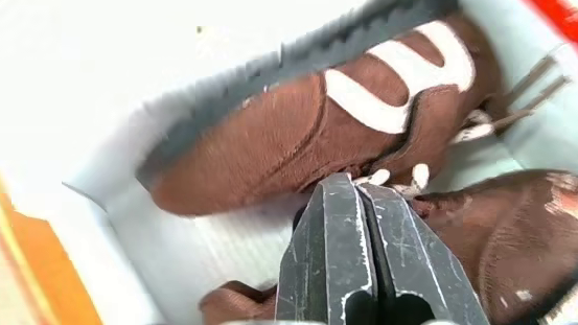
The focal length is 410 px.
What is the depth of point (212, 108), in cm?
14.3
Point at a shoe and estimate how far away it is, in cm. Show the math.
Position in the image: (388, 109)
Opposite edges: (165, 209), (500, 70)
Size in the image = sqrt((500 - 165)^2 + (209 - 70)^2) = 363 px
Actual size: about 15.1 cm
Depth = focal length * actual size / size in the image = 410 * 15.1 / 363 = 17.1 cm
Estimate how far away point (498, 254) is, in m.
0.14
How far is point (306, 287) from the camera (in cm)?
6.5
